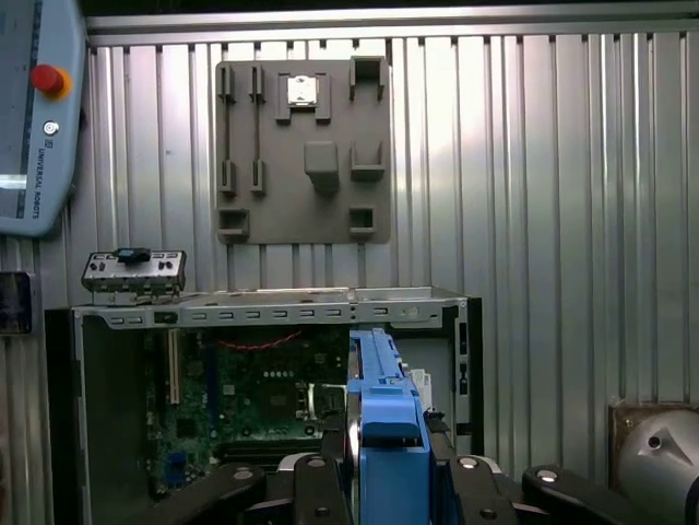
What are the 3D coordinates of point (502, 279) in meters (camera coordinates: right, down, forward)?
(0.186, 0.014, 0.524)

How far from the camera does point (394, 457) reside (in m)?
0.127

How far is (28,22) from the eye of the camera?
0.482 meters

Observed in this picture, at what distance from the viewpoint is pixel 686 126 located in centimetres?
52.2

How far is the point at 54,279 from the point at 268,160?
30.0cm

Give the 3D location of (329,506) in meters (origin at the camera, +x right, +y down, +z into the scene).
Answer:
(-0.004, 0.052, 0.094)

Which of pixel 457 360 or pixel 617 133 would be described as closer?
pixel 457 360

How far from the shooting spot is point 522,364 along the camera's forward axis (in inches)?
20.68

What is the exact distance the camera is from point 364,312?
1.151ft

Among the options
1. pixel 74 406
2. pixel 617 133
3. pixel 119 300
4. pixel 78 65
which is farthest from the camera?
pixel 617 133

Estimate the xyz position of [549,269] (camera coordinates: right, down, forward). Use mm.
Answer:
(244, 2, 524)

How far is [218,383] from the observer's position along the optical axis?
1.660ft

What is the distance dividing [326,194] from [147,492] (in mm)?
413

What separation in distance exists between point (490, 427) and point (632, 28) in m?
0.515

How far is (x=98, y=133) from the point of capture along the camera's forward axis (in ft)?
1.703

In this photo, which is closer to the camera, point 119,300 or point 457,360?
point 457,360

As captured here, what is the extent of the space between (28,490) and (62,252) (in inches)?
11.69

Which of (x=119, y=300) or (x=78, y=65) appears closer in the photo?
(x=119, y=300)

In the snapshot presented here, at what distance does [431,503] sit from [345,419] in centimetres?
3.8

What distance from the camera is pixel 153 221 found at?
522 mm

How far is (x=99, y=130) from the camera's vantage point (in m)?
0.519

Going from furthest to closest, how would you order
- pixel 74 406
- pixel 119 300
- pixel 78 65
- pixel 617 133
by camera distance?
pixel 617 133
pixel 78 65
pixel 119 300
pixel 74 406

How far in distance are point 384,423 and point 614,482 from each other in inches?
21.58
